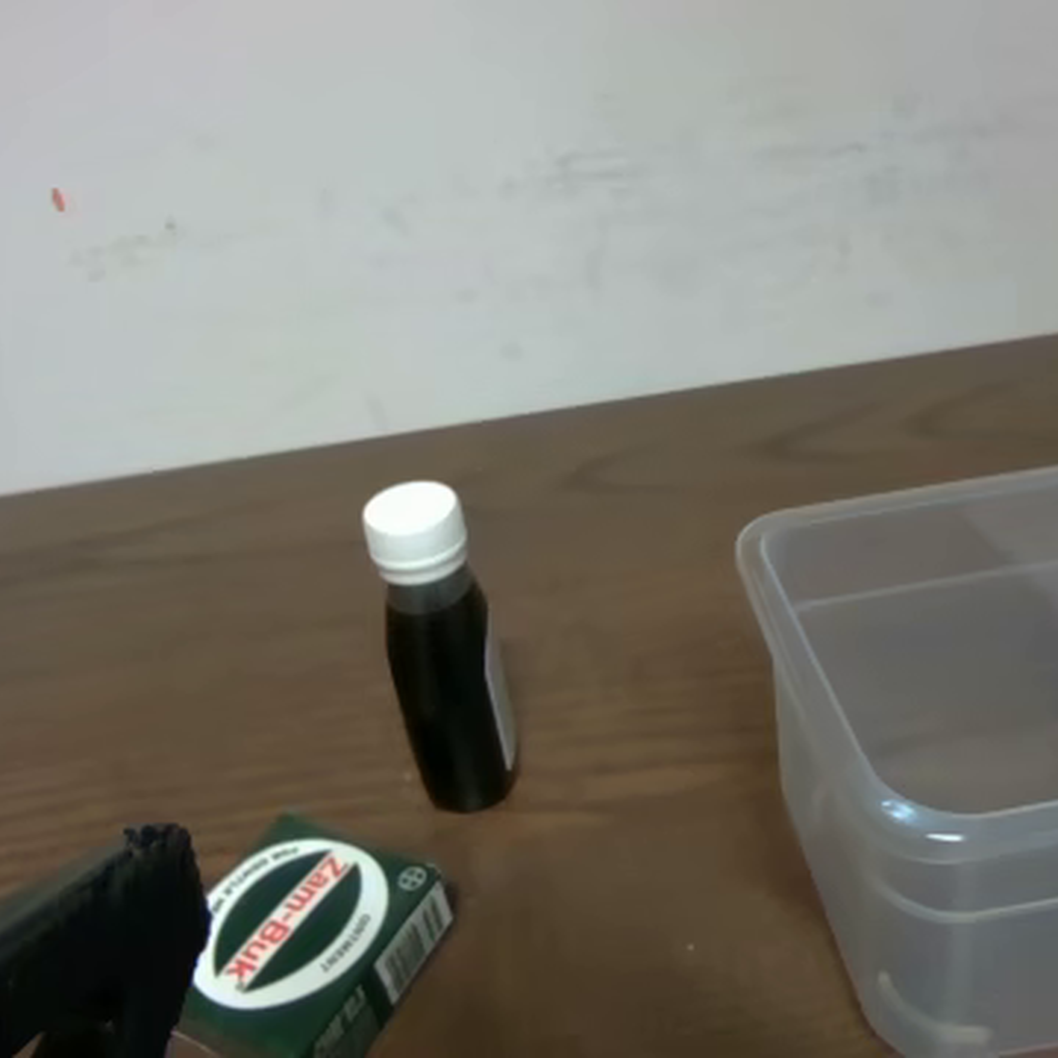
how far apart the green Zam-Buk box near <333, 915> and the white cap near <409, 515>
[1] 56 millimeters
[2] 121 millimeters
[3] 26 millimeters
2
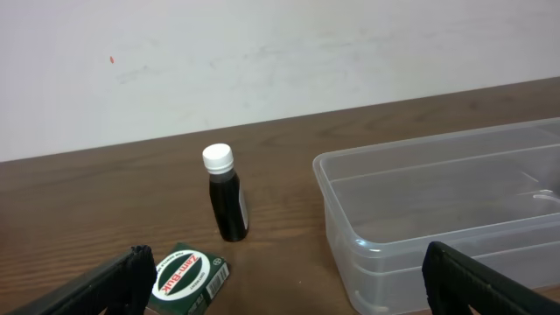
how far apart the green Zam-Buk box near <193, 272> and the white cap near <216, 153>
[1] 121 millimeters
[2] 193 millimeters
1
